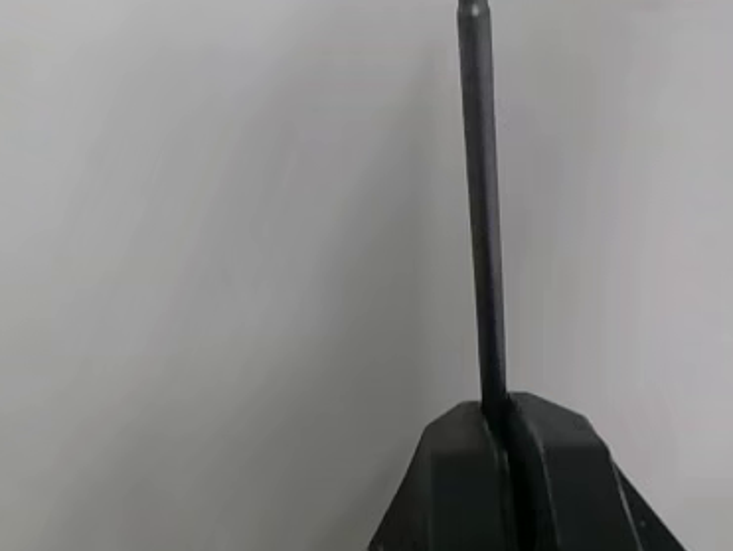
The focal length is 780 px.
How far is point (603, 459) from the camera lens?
7.2 cm

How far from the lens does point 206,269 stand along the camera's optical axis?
0.142 meters

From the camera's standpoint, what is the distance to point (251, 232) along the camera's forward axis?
0.140 meters

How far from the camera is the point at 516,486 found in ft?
0.250

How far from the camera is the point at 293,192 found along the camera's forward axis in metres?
0.139

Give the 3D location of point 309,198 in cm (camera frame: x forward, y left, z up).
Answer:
(13.9, 1.0, 1.3)

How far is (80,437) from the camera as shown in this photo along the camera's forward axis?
0.147 meters

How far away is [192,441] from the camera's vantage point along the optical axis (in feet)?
0.487

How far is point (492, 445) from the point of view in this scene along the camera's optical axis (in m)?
0.080

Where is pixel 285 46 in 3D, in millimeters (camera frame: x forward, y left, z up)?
(133, 13, 37)

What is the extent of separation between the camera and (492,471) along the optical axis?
0.242 ft

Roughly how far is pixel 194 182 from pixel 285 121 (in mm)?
19

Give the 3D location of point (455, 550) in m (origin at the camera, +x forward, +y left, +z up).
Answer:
(0.064, -0.007, -0.023)

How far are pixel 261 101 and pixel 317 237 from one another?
2.5 cm
